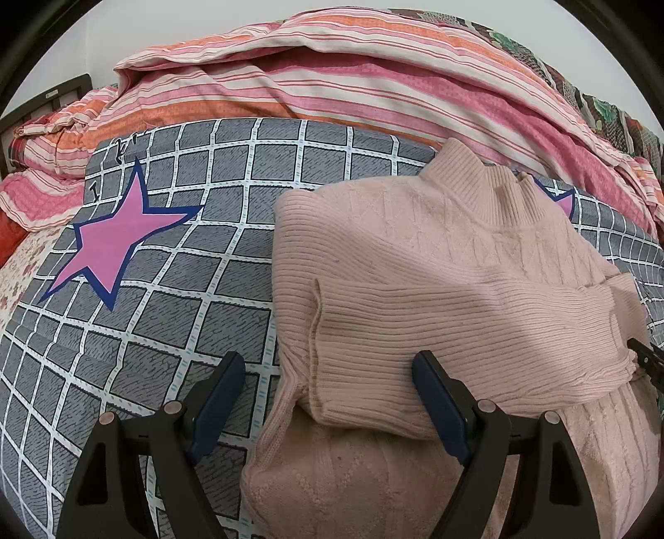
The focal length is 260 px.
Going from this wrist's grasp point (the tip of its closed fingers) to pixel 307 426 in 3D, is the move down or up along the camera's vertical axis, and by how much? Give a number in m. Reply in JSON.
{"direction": "down", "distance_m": 0.020}

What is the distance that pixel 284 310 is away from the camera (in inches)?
4.45

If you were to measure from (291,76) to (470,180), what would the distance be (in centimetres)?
20.1

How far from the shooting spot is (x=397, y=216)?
17.0 cm

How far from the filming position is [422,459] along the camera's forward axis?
0.080 meters

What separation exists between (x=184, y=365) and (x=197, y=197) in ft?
0.531

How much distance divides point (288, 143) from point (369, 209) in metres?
0.097

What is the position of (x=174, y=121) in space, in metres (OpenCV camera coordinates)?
(-0.177, -0.192, 0.205)

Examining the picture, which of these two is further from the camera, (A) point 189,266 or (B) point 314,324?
(A) point 189,266

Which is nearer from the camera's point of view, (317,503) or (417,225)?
(317,503)

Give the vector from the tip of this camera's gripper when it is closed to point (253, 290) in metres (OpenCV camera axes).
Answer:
(-0.045, -0.034, 0.017)

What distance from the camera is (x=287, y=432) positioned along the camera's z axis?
8.6 cm

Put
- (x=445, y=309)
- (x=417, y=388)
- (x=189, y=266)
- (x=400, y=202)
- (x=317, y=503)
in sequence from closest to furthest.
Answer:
(x=317, y=503) → (x=417, y=388) → (x=445, y=309) → (x=189, y=266) → (x=400, y=202)

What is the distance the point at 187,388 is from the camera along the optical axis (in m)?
0.099

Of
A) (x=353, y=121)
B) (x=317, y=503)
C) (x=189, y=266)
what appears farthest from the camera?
(x=353, y=121)

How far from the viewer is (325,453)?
0.083m

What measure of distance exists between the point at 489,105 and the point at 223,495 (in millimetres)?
360

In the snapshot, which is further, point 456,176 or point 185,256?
point 456,176

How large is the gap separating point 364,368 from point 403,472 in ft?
0.154

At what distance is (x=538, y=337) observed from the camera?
10.7 centimetres

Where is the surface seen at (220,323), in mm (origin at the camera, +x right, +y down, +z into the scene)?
(-59, 19, 128)

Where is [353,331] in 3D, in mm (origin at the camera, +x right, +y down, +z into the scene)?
(10, 18, 107)

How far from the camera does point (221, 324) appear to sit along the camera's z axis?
0.128 meters

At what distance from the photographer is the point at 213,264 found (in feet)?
0.524

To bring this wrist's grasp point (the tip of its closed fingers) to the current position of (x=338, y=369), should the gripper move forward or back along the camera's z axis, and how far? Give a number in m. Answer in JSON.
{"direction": "back", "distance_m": 0.033}

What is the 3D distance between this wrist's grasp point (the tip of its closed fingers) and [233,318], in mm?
55

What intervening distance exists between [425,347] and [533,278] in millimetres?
137
